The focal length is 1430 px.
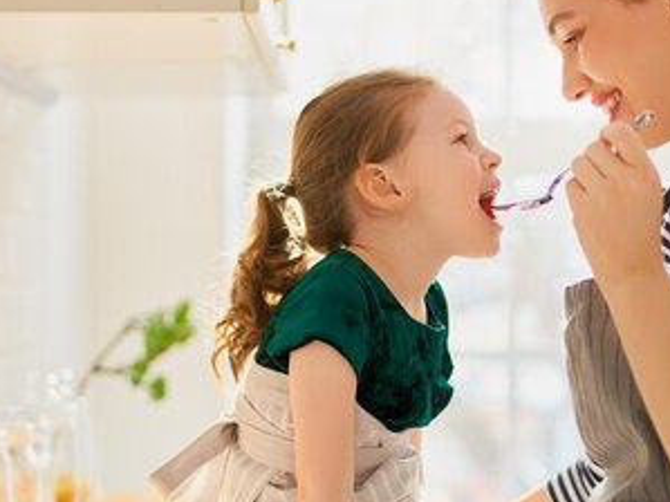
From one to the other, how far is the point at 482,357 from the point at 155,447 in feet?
2.15

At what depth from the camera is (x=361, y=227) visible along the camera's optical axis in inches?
58.1

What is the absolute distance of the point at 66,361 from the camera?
2.56 metres

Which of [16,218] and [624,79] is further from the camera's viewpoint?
[16,218]

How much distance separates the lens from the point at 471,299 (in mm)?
2758

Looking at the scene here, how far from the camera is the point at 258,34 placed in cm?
174

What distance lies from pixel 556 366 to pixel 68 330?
930 mm

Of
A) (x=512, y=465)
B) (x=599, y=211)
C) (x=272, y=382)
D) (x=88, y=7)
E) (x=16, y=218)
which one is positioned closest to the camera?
(x=599, y=211)

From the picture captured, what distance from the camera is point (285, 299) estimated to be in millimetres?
1358

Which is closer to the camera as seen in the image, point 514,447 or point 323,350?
point 323,350

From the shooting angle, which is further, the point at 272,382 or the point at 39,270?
the point at 39,270

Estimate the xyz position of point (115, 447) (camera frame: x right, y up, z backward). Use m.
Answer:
(-0.43, -0.38, -2.74)

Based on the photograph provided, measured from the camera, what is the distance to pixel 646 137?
1299 millimetres

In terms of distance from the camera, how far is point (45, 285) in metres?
2.42

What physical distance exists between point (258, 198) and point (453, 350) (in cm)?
129

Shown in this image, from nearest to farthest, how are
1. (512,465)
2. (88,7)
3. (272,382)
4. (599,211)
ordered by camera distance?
1. (599,211)
2. (272,382)
3. (88,7)
4. (512,465)

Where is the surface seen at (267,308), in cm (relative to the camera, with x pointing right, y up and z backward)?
(-7, -6, -150)

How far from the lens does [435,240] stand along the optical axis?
146 cm

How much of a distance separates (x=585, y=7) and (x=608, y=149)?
164 mm

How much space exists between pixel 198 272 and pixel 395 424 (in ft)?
4.48

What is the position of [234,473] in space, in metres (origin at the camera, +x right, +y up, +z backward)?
(-0.10, -0.22, -1.38)

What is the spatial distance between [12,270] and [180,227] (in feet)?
1.90

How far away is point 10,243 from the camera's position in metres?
2.18
